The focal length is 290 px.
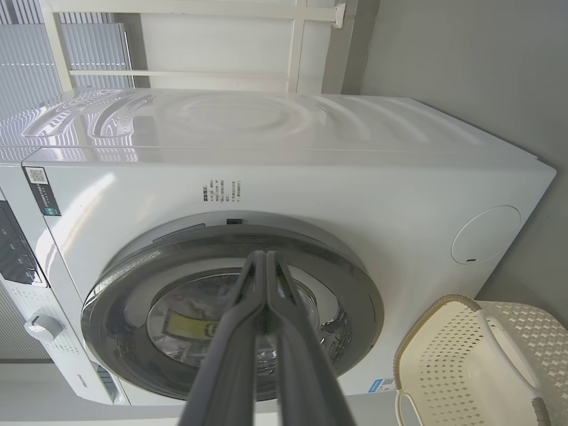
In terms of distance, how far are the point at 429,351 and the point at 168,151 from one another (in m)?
0.588

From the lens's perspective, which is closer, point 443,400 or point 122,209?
point 122,209

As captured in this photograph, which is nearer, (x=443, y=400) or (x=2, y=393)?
(x=443, y=400)

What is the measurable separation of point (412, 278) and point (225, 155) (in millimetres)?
361

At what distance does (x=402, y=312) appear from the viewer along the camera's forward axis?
54.1 cm

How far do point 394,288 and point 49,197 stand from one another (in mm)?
514

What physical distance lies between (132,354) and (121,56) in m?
0.966

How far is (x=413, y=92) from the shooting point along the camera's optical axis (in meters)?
0.727

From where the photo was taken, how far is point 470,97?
56.1 centimetres

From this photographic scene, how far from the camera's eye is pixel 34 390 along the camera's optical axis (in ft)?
3.842

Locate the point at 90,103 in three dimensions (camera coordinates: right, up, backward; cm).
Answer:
(-32.3, 18.4, -44.7)

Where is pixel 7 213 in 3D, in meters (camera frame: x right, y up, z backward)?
(-0.326, 0.000, -0.302)

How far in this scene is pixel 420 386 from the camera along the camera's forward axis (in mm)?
548

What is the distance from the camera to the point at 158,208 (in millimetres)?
339

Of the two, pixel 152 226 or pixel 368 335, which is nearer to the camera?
pixel 152 226

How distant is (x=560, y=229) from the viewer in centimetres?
42.1

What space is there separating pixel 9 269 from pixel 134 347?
21.5 centimetres

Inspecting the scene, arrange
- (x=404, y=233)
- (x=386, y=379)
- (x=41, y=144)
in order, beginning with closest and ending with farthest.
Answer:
(x=41, y=144)
(x=404, y=233)
(x=386, y=379)

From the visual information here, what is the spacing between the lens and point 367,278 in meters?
0.395

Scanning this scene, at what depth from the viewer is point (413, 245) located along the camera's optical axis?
0.443 metres

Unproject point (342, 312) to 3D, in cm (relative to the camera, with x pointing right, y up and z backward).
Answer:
(8.9, -15.4, -45.2)

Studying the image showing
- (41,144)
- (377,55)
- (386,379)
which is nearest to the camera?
(41,144)

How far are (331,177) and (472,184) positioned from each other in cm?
19.0
